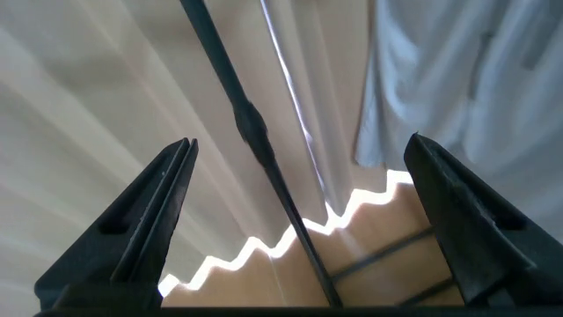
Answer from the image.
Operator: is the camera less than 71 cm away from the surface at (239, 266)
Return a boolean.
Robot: False
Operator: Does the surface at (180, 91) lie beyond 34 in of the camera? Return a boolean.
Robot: False
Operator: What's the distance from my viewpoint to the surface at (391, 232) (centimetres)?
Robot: About 98.6 cm.
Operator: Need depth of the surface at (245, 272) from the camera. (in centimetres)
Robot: 101.9 cm, roughly.
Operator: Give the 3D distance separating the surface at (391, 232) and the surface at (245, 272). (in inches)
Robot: About 20.8 in.
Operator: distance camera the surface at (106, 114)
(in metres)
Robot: Maybe 0.484 m.
